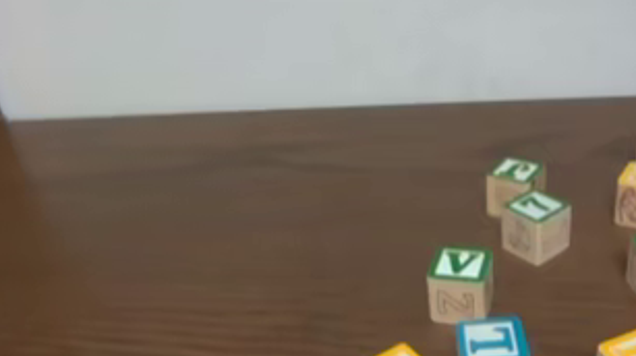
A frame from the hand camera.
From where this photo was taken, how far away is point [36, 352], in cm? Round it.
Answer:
39 centimeters
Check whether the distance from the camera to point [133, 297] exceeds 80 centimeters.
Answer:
no
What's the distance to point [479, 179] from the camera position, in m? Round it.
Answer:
0.49 meters
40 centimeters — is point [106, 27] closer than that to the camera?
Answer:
no
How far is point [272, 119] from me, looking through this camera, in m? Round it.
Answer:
0.64 meters
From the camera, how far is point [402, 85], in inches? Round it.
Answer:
25 inches
